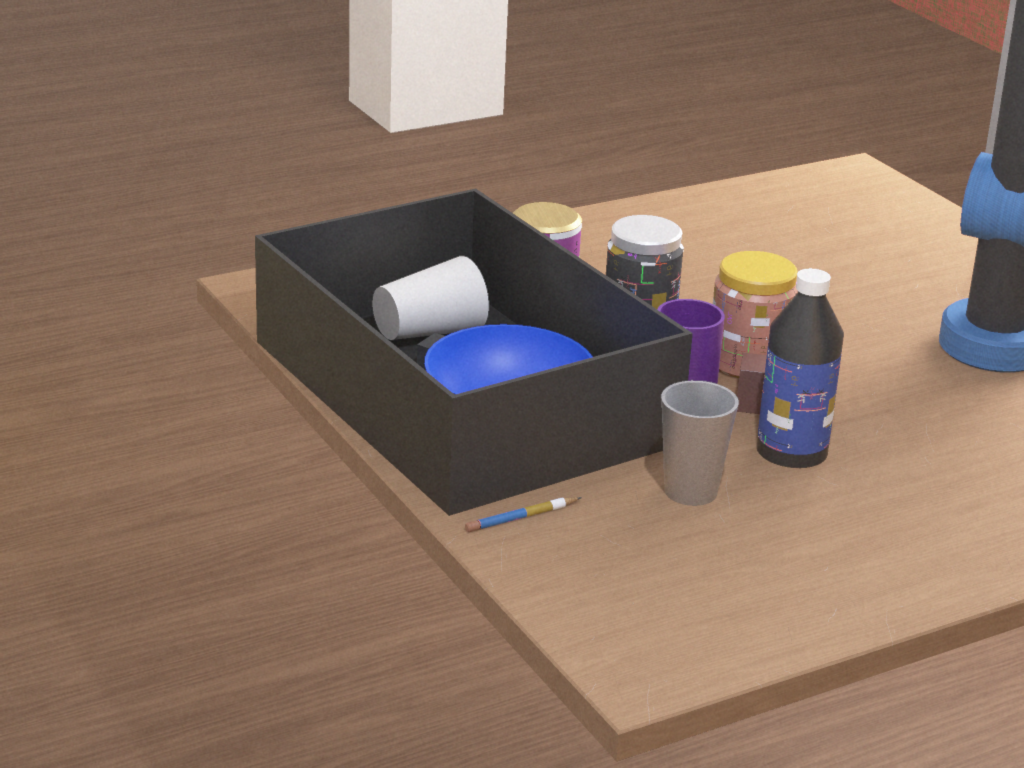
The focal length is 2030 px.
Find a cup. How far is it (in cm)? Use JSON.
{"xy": [432, 301], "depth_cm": 205.5}
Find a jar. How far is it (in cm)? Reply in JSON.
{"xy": [750, 302], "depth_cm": 201.5}
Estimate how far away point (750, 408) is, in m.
1.998
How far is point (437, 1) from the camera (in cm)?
460.3
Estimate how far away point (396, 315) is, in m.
2.046
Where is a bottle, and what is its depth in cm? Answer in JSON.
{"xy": [801, 377], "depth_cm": 186.6}
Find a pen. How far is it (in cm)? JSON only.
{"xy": [519, 514], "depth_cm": 180.7}
